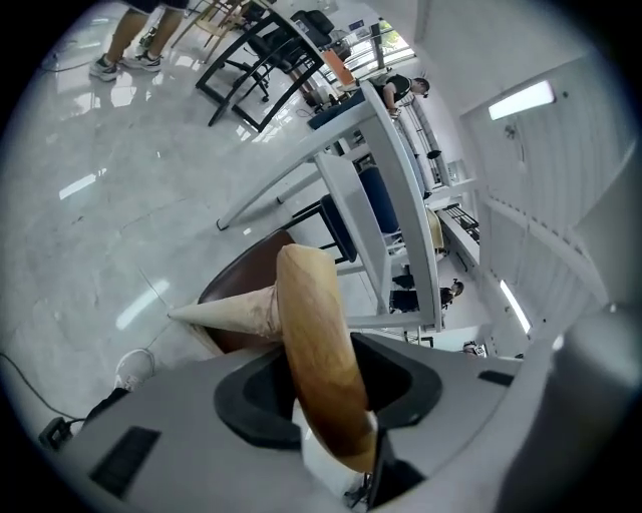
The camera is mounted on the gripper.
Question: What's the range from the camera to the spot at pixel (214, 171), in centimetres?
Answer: Roughly 65.1 centimetres.

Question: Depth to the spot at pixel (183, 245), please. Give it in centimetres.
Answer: Depth: 50.2 centimetres.

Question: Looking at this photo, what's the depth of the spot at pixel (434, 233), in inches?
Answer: The spot at pixel (434, 233) sits about 15.8 inches away.

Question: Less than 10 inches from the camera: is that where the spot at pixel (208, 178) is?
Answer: no

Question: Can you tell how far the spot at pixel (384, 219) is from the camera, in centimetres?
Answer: It's 92.2 centimetres away.

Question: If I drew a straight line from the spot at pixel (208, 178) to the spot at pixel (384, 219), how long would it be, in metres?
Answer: Straight line: 1.051 metres.

